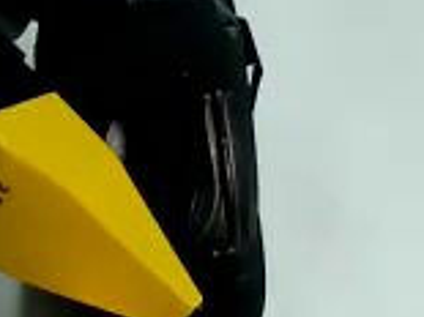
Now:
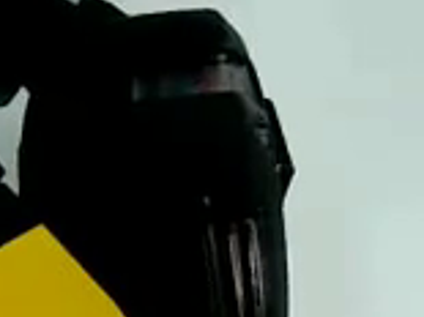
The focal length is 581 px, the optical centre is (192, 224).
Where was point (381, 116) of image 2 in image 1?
[370, 64]
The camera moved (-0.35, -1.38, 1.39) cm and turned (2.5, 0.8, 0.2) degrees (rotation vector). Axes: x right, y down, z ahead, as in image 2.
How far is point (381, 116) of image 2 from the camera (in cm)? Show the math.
Same point in image 1: (370, 64)
Lens distortion: too large to triangulate
Estimated depth ≈ 20.9 cm
